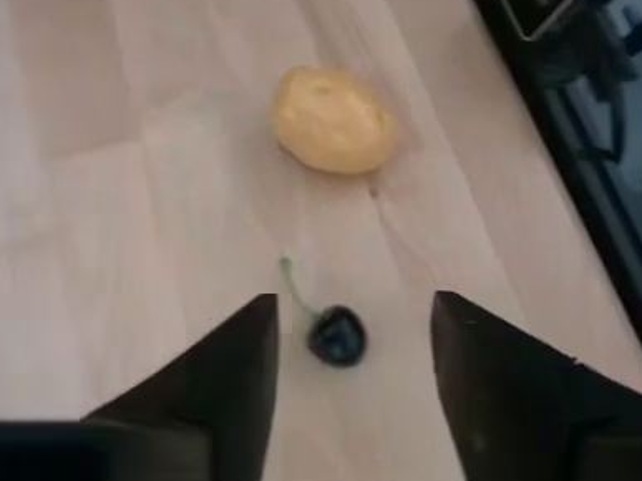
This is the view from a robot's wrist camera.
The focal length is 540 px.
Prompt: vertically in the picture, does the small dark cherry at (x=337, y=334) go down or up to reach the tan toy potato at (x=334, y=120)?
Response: up

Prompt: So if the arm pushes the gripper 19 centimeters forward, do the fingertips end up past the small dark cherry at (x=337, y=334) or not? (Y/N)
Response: Y.

